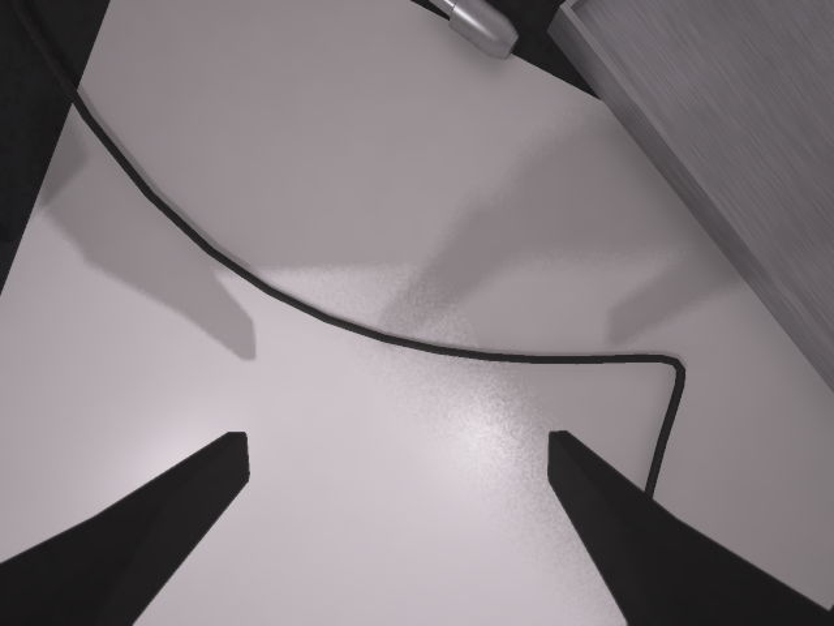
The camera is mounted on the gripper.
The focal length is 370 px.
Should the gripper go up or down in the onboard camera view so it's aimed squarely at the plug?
up
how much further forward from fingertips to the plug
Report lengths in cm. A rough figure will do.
5 cm
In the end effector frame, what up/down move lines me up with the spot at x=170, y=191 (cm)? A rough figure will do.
up 9 cm
